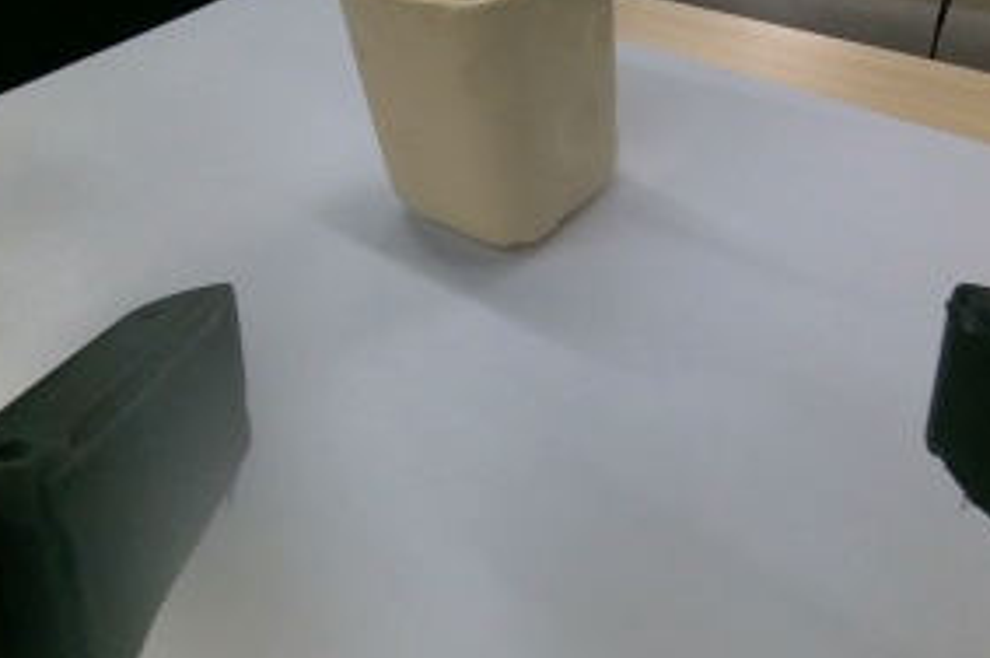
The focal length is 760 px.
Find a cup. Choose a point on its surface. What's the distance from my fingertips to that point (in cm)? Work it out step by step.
Where the fingertips would meet: at (580, 322), depth ≈ 11.2 cm
Cup: at (488, 68), depth ≈ 25.4 cm
Ahead = object depth - fingertip depth = 25.4 - 11.2 = 14.2 cm
Right of the fingertips ≈ -1.9 cm
Down from the fingertips ≈ -7.4 cm
Distance = √(ahead² + right² + down²) = √(14.2² + (-1.9)² + (-7.4)²) = 16.1 cm
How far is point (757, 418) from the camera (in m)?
0.24
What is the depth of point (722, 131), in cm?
36.2
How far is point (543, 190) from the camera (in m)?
0.30
